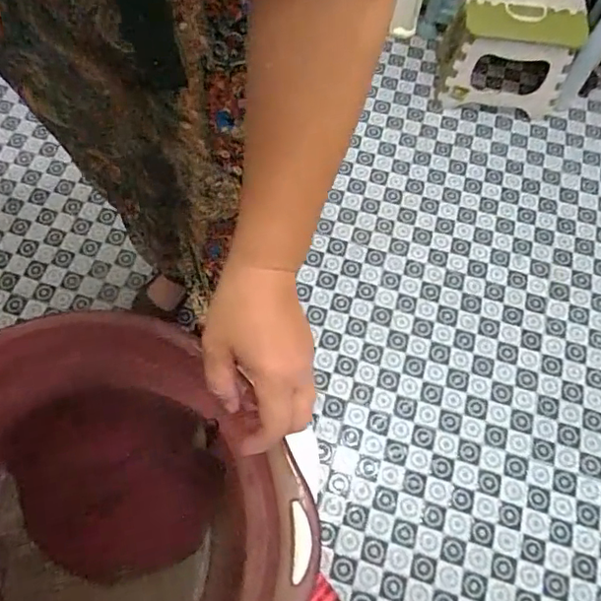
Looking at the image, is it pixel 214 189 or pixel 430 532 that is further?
pixel 430 532

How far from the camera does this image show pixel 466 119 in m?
1.227

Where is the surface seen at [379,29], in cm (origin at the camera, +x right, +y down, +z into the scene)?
(4.3, -14.9, 30.1)

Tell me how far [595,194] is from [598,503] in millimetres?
608

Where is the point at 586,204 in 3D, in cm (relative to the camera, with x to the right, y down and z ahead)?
(58.1, -19.7, 115.9)

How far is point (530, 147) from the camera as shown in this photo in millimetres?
1199

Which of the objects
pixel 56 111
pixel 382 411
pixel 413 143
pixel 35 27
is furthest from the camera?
pixel 413 143

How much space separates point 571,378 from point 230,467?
0.725m

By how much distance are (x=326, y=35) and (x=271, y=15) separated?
34 mm

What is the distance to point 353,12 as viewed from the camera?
29.4 centimetres

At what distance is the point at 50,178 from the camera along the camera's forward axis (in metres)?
1.115

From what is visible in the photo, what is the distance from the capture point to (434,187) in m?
1.150

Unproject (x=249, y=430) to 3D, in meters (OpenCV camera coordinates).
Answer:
(-0.035, 0.087, 0.377)

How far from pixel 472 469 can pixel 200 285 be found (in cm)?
53.3

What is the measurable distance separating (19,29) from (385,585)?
843 mm

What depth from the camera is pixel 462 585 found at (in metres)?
0.854

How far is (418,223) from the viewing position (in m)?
1.112

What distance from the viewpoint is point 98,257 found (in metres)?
1.046

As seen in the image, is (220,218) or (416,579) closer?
(220,218)

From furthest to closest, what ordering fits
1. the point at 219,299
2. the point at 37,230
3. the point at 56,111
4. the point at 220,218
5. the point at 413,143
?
the point at 413,143 > the point at 37,230 > the point at 220,218 > the point at 56,111 > the point at 219,299

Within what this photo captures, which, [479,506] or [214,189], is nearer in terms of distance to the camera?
[214,189]

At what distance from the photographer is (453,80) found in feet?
3.909

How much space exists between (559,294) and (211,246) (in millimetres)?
694
